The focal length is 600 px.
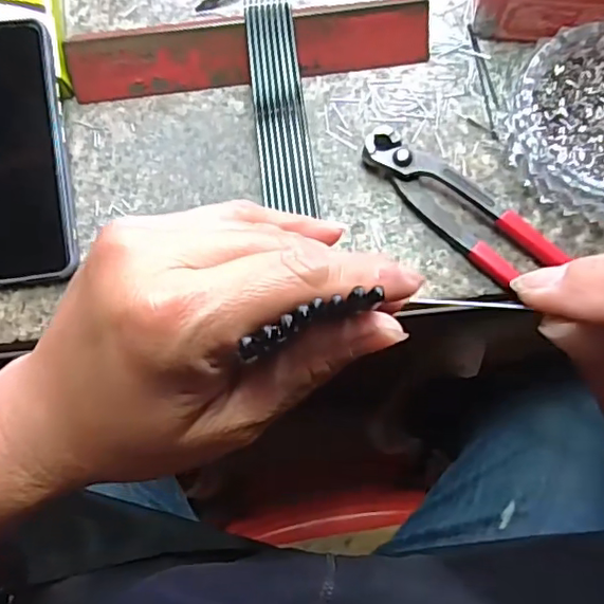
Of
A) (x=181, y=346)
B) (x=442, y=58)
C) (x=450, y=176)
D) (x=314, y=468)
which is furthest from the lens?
(x=314, y=468)

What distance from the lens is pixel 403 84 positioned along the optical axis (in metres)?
0.408

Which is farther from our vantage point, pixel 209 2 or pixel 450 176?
pixel 209 2

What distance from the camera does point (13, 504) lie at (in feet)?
0.584

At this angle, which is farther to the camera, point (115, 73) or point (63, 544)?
point (63, 544)

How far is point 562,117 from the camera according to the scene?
1.251 ft

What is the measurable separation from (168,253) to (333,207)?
9.54 inches

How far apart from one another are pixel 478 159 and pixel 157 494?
37.3cm

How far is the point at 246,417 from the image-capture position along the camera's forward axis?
0.164 m

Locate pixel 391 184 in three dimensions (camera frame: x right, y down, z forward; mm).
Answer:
(58, -73, 387)

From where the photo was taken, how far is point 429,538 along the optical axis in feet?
1.616

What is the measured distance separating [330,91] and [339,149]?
4.3cm

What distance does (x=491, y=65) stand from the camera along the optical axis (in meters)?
0.410

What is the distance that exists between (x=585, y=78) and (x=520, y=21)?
0.055 meters

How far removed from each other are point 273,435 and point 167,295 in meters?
0.718

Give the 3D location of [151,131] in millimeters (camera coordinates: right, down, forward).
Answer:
(-97, -109, 400)

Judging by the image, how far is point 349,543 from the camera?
1.970 ft

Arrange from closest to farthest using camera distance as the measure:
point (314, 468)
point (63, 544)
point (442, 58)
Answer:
1. point (442, 58)
2. point (63, 544)
3. point (314, 468)

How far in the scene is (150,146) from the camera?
15.67 inches

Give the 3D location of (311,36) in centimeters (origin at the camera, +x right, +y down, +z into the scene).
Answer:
(0.7, -17.0, 40.2)

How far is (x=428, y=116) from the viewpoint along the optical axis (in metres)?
0.401

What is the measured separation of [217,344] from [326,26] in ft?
1.041

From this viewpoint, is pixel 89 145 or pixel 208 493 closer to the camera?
pixel 89 145
